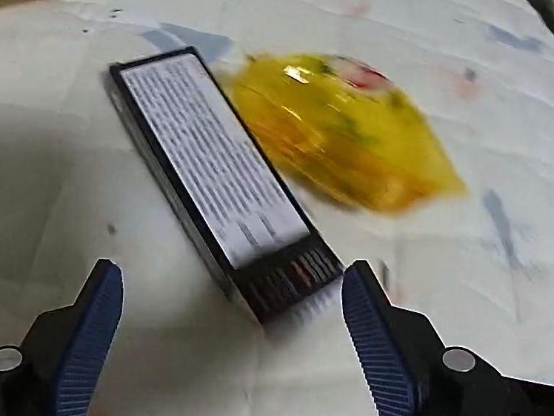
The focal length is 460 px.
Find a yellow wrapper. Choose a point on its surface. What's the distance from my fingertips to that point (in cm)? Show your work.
Where the fingertips would meet: at (231, 273), depth ≈ 13.1 cm
Yellow wrapper: at (329, 121), depth ≈ 19.0 cm
Forward = object depth - fingertip depth = 19.0 - 13.1 = 5.9 cm
Right of the fingertips ≈ 4.1 cm
Down from the fingertips ≈ -4.9 cm
Total distance = √(forward² + right² + down²) = √(5.9² + 4.1² + (-4.9)²) = 8.7 cm
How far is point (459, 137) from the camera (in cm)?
25.2
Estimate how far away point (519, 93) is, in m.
0.30
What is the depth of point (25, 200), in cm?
16.9
